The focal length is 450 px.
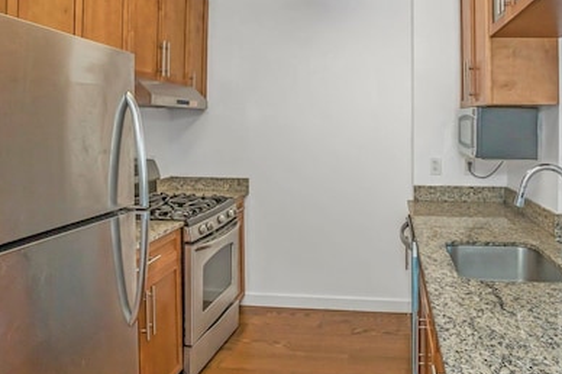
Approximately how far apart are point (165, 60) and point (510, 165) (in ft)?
7.29

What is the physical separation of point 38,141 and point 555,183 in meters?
1.95

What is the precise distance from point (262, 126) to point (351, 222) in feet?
3.20

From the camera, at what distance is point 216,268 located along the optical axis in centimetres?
288

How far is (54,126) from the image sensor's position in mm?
1341

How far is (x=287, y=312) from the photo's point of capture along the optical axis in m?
3.43

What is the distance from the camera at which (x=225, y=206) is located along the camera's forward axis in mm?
2965

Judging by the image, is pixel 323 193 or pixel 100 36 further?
pixel 323 193

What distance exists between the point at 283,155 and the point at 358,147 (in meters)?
0.57

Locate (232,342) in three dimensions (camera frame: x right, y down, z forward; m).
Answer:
(-0.29, 0.97, 3.02)

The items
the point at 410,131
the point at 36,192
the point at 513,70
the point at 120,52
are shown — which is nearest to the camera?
the point at 36,192

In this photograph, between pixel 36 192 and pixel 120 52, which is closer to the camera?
pixel 36 192

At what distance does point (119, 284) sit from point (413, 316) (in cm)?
139

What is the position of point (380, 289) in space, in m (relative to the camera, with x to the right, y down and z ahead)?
(0.74, 0.74, 3.35)

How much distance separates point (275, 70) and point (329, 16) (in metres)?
0.56

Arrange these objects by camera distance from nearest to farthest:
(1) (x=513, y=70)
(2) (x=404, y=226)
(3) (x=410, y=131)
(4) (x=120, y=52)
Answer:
(4) (x=120, y=52), (1) (x=513, y=70), (2) (x=404, y=226), (3) (x=410, y=131)

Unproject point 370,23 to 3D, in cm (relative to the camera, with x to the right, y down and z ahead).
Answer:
(65, -120, 318)

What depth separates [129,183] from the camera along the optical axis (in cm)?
168

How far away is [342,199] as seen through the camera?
3.35 m

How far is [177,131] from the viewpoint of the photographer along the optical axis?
11.7 feet

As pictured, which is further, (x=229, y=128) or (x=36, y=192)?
(x=229, y=128)

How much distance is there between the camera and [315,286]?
3.47 meters

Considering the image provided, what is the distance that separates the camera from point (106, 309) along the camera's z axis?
1.60m
